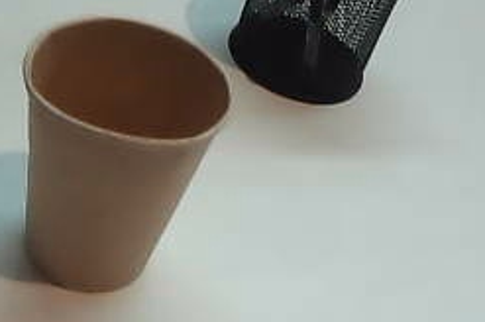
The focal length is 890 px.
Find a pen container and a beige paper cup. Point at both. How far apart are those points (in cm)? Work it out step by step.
Pen container: at (346, 6), depth: about 46.5 cm
Beige paper cup: at (126, 101), depth: about 36.7 cm
Difference across the image: about 11.8 cm
Depth difference = 46.5 - 36.7 = 9.8 cm
Distance = sqrt(difference across the image^2 + depth difference^2) = sqrt(11.8^2 + 9.8^2) = 15.3 cm
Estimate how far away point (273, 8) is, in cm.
48.3
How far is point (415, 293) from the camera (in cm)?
41.3
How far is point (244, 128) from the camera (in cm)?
46.9
